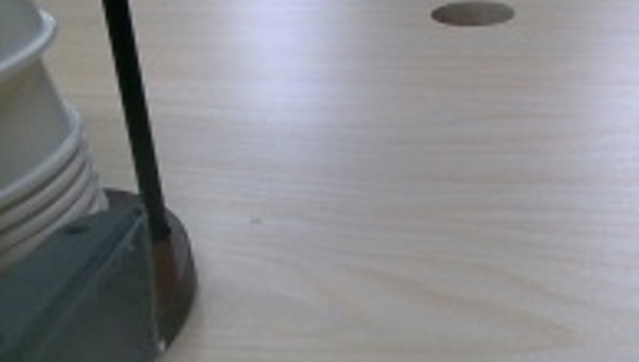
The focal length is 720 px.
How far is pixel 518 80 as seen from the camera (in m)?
0.334

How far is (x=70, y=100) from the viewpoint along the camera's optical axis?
36.0cm

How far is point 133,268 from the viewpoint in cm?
9.5

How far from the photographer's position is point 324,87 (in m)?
0.347

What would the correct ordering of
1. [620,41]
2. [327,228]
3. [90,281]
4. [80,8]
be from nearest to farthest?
1. [90,281]
2. [327,228]
3. [620,41]
4. [80,8]

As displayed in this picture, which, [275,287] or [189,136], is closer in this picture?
[275,287]

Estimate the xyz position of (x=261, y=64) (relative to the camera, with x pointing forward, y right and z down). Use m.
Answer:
(0.383, -0.030, -0.062)

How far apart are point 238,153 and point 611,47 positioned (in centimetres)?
20.1

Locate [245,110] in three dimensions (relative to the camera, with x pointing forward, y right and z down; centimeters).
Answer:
(33.2, -3.3, -3.2)

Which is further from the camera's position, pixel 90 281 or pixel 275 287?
pixel 275 287

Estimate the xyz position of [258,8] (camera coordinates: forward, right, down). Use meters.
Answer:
(0.472, -0.039, -0.112)

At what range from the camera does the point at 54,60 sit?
41.5cm

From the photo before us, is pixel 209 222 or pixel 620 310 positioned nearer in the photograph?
pixel 620 310

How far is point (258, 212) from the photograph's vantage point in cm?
25.4

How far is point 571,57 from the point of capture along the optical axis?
0.353 meters

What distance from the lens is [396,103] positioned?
12.77 inches

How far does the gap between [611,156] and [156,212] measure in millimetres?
167

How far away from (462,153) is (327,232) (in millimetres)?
71

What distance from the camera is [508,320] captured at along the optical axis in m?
0.193

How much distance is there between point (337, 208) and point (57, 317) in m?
0.181

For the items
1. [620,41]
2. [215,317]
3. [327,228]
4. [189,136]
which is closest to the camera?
[215,317]

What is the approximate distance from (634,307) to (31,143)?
6.38 inches

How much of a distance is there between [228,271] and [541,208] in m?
0.106
